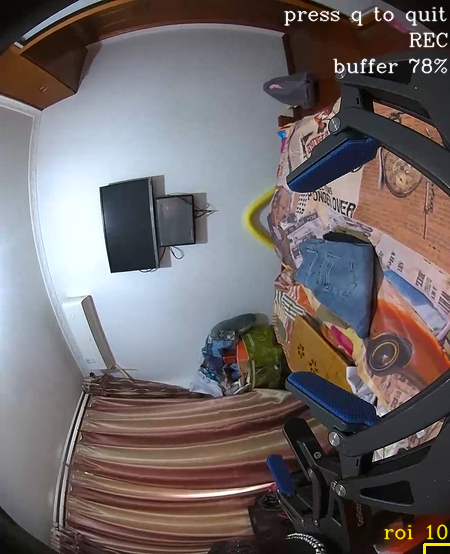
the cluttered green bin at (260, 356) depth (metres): 1.71
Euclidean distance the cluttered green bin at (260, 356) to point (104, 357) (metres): 1.59
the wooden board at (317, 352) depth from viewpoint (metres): 0.87
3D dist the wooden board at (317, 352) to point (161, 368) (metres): 1.82
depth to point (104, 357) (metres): 1.87
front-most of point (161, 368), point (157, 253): point (157, 253)
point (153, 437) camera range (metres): 1.43
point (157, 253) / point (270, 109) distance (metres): 1.58
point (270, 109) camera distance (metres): 1.36
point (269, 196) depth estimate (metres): 1.64
